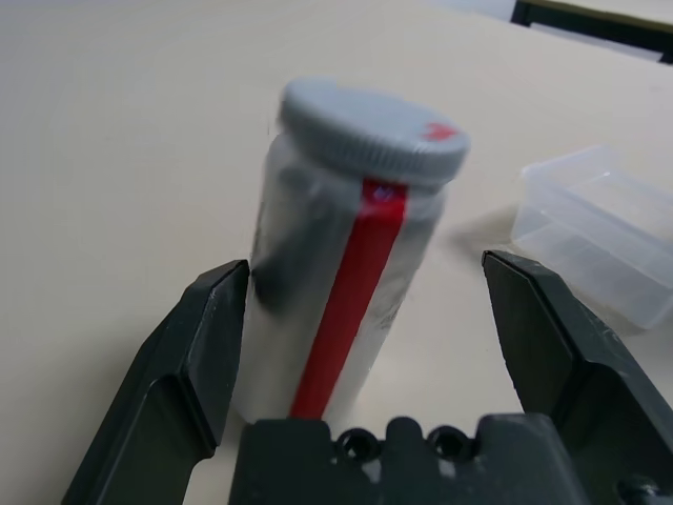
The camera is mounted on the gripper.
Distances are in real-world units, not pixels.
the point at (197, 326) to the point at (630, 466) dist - 0.083m
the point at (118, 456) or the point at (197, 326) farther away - The point at (197, 326)
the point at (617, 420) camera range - 0.072m
